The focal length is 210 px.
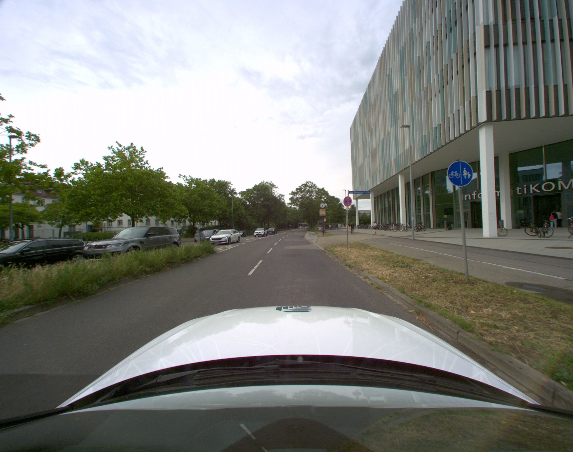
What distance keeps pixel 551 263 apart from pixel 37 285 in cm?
1283

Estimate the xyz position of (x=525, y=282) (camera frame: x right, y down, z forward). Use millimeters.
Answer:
(5278, 1289, 4821)

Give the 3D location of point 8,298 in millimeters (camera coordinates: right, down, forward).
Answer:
(-5656, 1465, 4300)

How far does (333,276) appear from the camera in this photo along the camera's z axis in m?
6.65

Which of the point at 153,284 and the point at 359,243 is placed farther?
the point at 359,243

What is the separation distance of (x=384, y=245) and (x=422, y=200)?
22800 mm

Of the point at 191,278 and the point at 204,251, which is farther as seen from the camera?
the point at 204,251

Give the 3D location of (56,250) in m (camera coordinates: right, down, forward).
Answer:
(-10.37, 1.14, 9.51)

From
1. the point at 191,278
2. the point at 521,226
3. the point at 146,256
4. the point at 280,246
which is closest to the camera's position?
the point at 191,278

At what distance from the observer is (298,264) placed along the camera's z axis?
8.93 m

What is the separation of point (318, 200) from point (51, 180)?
190 ft

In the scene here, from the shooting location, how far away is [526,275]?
5.33m

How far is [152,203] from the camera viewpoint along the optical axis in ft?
85.9

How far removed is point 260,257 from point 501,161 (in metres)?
27.2

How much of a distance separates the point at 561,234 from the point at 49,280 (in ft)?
83.5

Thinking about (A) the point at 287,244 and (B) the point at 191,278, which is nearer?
(B) the point at 191,278

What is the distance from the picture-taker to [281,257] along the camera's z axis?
11.2 metres

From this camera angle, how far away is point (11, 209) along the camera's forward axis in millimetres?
15826

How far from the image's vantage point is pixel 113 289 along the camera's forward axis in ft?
18.7

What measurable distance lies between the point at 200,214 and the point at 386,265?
37.2 metres

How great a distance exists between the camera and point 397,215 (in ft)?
136

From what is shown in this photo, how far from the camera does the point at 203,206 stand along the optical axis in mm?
38119

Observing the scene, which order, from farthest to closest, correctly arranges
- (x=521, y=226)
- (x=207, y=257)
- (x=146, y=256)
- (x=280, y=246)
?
(x=521, y=226)
(x=280, y=246)
(x=207, y=257)
(x=146, y=256)
